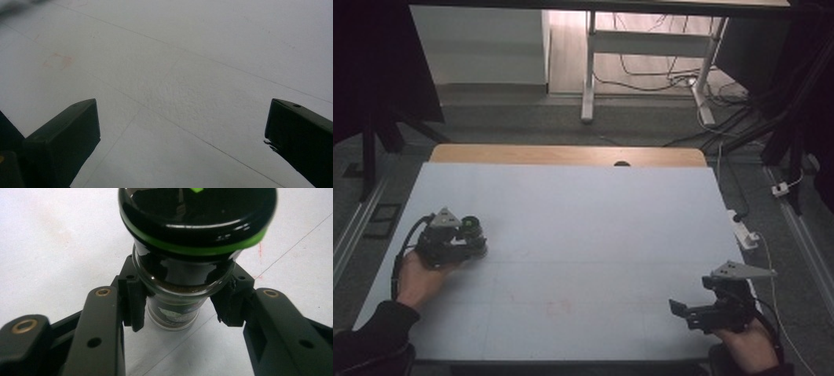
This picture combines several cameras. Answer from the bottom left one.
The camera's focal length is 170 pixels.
Q1. In this image, is pixel column 5, row 264 over 93 mm away from the camera?
A) No
B) Yes
A1. B)

Q2. Checking: how far is pixel column 117, row 260 from my camera right now?
A) 159 mm
B) 239 mm
A2. A)

Q3. Distance of pixel column 68, row 278 relative to pixel column 139, row 340?
A) 41 mm
B) 9 mm
C) 19 mm
D) 85 mm
A3. D)

Q4. How far is pixel column 68, row 278 from where the picture was taken?
A) 150 mm
B) 404 mm
C) 246 mm
D) 663 mm
A4. A)

Q5. distance camera pixel column 211, row 302
A) 143 mm
B) 19 mm
C) 37 mm
D) 73 mm
A5. A)

